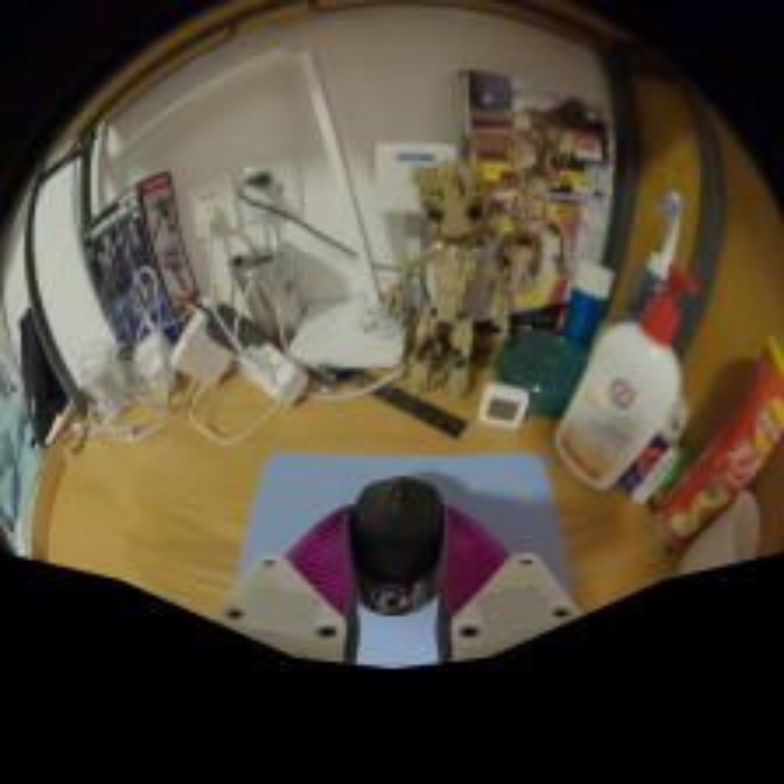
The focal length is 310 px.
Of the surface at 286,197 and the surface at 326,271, the surface at 286,197 is higher.
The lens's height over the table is 234 mm.
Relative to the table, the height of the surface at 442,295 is 92 mm.
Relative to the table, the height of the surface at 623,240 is 163 mm.
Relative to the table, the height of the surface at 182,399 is 0 mm.
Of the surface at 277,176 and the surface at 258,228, the surface at 258,228 is lower.
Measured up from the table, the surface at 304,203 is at 179 mm.
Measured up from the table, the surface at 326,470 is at 0 mm.
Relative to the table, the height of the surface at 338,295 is 32 mm.
